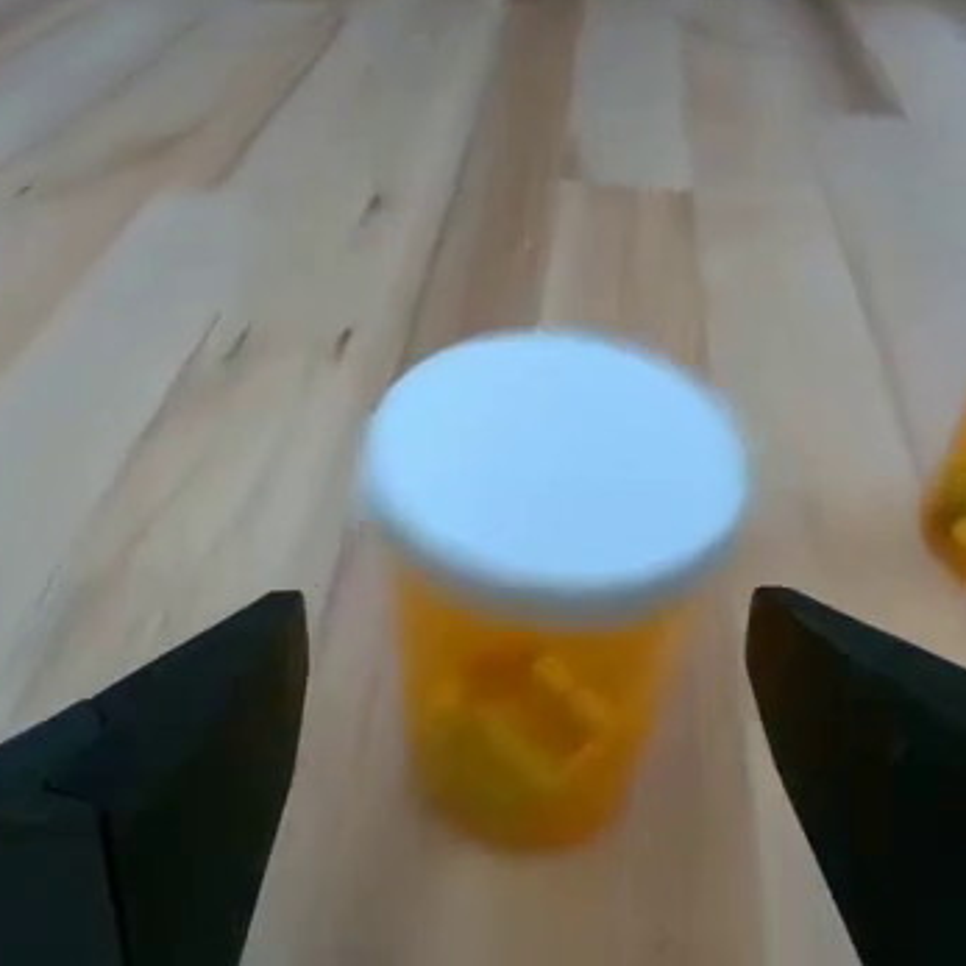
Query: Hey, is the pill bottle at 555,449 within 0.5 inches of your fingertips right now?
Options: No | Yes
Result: No
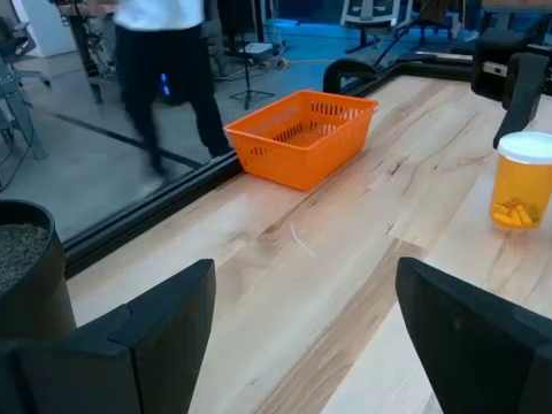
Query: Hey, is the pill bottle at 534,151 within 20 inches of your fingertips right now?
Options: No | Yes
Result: Yes
